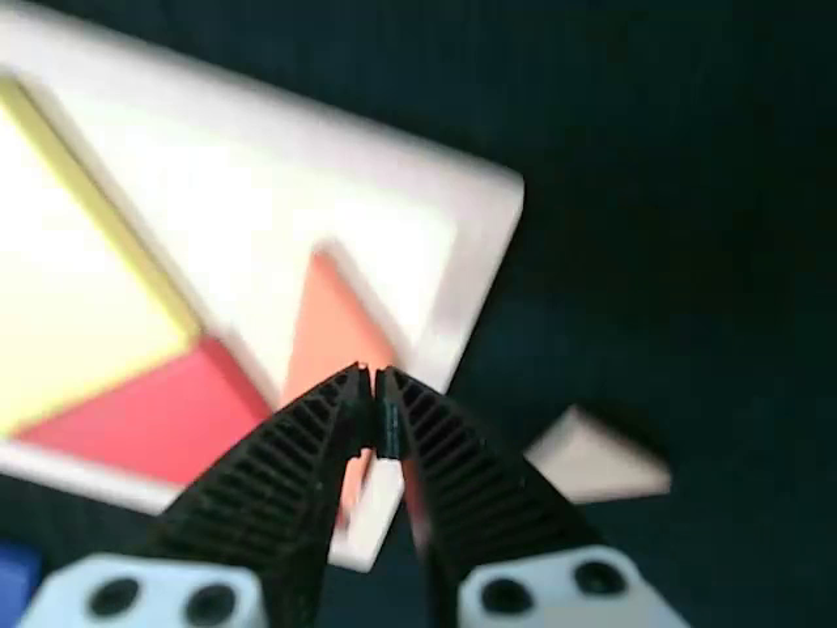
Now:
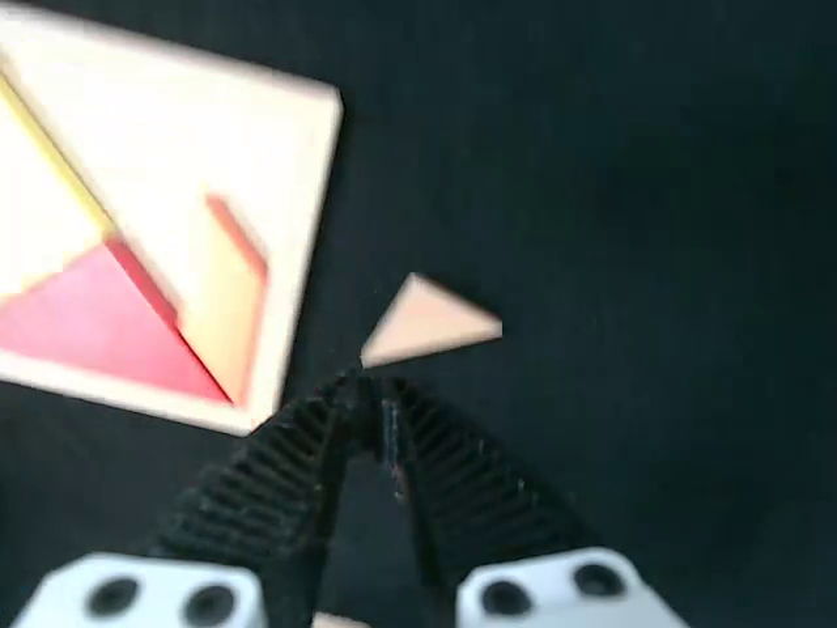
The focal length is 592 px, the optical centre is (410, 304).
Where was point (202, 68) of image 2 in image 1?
[340, 134]
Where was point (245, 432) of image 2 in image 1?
[340, 530]
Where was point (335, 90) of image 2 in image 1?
[520, 180]
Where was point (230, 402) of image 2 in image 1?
hidden
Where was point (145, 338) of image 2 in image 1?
hidden
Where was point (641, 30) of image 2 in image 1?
out of view
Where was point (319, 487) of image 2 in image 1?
on the gripper
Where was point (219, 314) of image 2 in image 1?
hidden
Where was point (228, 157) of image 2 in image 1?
[360, 246]
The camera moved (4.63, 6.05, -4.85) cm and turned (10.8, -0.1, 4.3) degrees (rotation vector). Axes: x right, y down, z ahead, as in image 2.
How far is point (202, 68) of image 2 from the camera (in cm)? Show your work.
In image 1: (340, 134)
Lens distortion: small
With the camera's turn undone = (340, 134) rotated by (-10.8, 0.1, -4.3) degrees = (335, 255)
Disparity in y = 255 - 68 = 187 px
Pixels from centre = 255 - 304 = -49 px
Depth = (focal length × move down - pixels from centre × move ahead) / disparity = (592 × 6.05 - (-49) × (-4.85)) / 187 = (3581.6 - 237.65) / 187 = 3343.95 / 187 = 17.9 cm
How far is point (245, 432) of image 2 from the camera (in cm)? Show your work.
In image 1: (340, 530)
Lens distortion: small
With the camera's turn undone = (340, 530) rotated by (-10.8, 0.1, -4.3) degrees = (357, 675)
Disparity in y = 675 - 432 = 243 px
Pixels from centre = 675 - 304 = 371 px
Depth = (focal length × move down - pixels from centre × move ahead) / disparity = (592 × 6.05 - 371 × (-4.85)) / 243 = (3581.6 - (-1799.35)) / 243 = 5380.95 / 243 = 22.1 cm
